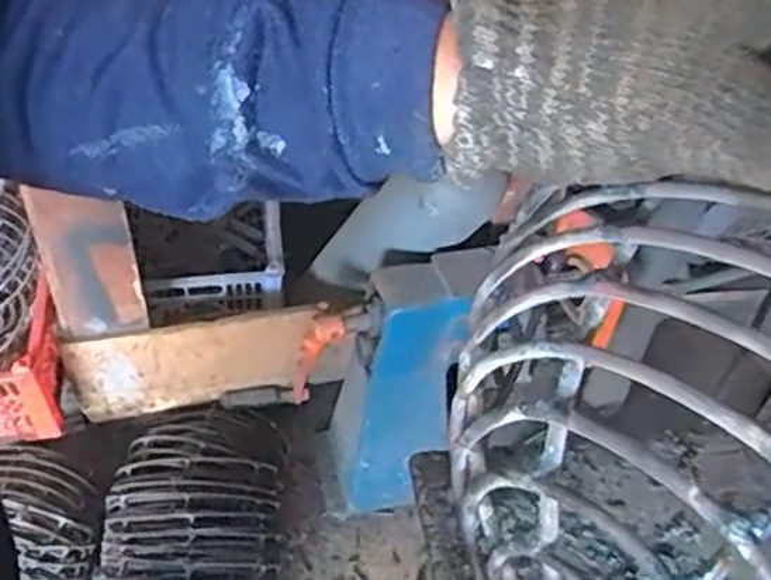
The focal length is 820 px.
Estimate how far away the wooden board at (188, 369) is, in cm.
130.8
